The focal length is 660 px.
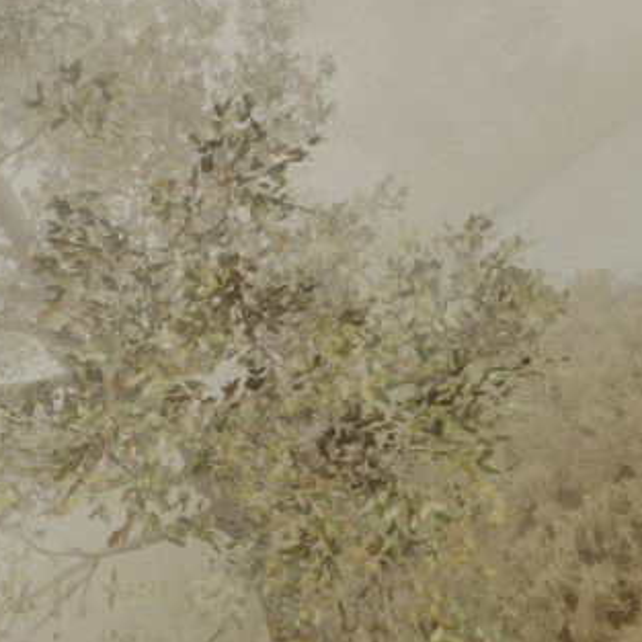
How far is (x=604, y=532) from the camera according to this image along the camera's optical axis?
907 cm

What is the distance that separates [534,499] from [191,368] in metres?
7.13

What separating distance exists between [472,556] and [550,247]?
13105 millimetres

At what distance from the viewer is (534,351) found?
10.0 metres

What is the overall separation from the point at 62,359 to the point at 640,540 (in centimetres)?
742

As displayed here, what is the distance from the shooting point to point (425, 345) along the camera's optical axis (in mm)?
8972

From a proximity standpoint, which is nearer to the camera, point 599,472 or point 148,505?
point 599,472

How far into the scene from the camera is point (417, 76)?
114ft

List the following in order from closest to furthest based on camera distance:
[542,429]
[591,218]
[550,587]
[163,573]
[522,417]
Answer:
1. [550,587]
2. [542,429]
3. [522,417]
4. [163,573]
5. [591,218]

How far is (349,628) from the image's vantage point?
649cm

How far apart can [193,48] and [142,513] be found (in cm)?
751

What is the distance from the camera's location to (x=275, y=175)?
4.58m

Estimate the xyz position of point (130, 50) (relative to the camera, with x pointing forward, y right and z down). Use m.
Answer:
(8.67, -2.68, -3.79)

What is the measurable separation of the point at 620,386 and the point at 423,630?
692 centimetres

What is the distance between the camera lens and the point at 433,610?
5.18 meters

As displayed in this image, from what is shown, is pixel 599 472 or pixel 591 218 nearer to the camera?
pixel 599 472

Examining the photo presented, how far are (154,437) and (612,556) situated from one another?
647 cm

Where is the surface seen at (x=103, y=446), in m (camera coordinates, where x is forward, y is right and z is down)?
(4.62, -1.56, 0.87)

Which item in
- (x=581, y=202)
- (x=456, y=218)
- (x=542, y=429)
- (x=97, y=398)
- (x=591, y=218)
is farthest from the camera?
(x=456, y=218)

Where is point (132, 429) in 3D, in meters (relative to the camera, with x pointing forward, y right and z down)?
(4.84, -1.42, 0.79)

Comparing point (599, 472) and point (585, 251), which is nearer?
point (599, 472)

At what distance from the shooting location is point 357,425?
5.50 meters

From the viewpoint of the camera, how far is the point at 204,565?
14277mm
